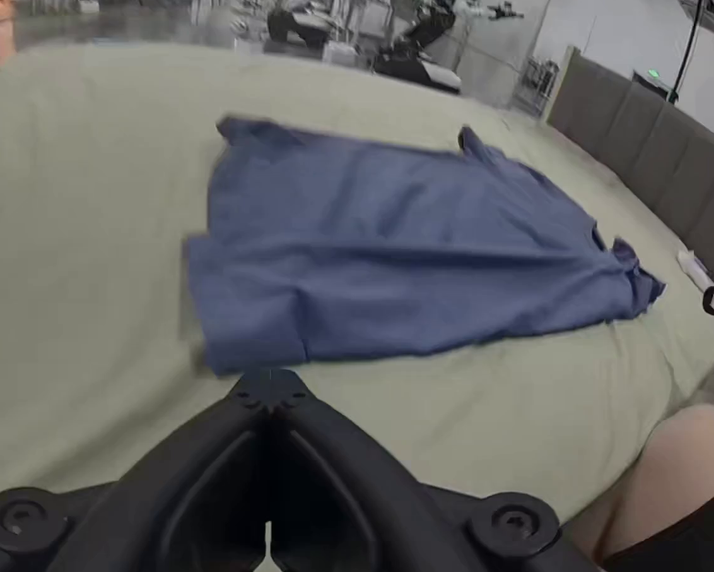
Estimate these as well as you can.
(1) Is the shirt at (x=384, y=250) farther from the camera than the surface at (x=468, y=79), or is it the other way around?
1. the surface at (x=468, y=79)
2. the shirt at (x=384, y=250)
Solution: 1
